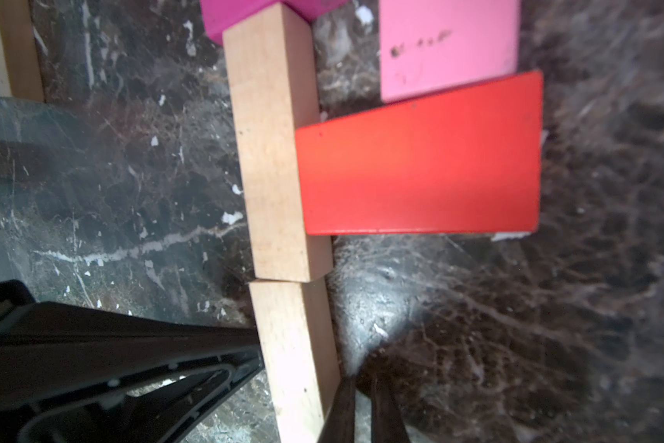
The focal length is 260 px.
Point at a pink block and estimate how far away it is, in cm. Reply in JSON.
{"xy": [448, 42], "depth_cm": 5.6}
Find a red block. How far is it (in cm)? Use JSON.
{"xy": [430, 164], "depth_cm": 6.2}
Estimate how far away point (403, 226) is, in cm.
6.7
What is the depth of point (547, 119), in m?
0.06
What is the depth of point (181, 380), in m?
0.12
